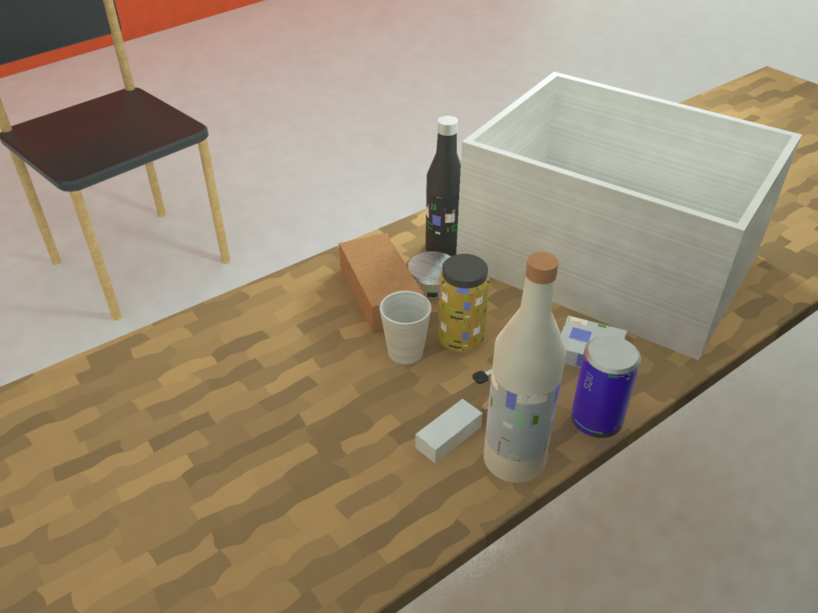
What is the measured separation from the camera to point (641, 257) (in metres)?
1.009

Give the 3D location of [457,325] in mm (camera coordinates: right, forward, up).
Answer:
(66, 1021, -26)

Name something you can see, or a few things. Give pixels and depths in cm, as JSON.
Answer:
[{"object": "bottle", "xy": [526, 379], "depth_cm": 77.6}, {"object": "jar", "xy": [462, 302], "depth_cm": 99.3}]

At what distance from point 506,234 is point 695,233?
0.925 feet

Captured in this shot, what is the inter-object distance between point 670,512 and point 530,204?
94.5 cm

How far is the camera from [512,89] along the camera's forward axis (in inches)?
132.41

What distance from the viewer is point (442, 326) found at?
104.0 cm

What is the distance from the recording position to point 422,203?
264.2 cm

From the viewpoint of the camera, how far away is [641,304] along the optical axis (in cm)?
105.1

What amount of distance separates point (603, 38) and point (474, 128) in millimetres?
1238

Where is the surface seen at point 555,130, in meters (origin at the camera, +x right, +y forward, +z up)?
(0.258, 1.313, 0.310)

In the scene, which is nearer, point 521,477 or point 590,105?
point 521,477

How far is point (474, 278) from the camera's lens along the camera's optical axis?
975mm

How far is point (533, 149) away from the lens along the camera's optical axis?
128.8 centimetres

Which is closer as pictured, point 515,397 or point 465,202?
point 515,397

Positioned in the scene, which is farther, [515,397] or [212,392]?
[212,392]

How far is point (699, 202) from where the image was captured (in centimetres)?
123.1

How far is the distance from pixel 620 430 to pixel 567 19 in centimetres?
359.6
